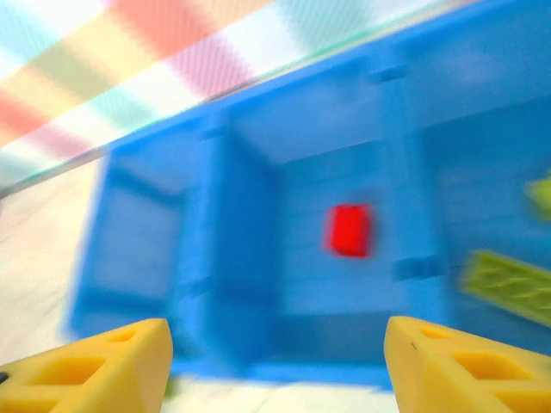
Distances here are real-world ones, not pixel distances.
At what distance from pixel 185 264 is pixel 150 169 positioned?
0.188 metres

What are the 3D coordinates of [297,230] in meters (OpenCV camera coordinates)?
(0.027, 0.023, 0.348)

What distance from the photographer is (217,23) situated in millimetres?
408

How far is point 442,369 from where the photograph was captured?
6.3 centimetres

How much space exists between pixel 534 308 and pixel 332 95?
0.213 metres

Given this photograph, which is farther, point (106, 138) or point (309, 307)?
point (106, 138)

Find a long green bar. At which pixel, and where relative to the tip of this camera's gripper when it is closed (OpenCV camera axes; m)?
(508, 284), offset (0.162, 0.018, 0.139)

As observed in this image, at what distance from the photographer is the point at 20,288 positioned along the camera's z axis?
57.4 centimetres

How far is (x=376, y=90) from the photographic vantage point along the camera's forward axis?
23.2cm

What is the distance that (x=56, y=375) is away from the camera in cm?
6.8

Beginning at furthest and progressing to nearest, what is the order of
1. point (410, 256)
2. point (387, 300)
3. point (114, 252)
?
1. point (114, 252)
2. point (387, 300)
3. point (410, 256)

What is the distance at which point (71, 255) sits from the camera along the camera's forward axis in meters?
0.534

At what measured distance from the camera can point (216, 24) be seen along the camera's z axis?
409 millimetres

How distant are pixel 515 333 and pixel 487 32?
0.685 ft

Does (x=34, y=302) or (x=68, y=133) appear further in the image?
(x=68, y=133)

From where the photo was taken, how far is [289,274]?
0.334m

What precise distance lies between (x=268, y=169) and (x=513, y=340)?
0.255 meters

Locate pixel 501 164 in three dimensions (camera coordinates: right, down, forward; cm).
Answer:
(19.1, -3.6, 27.8)
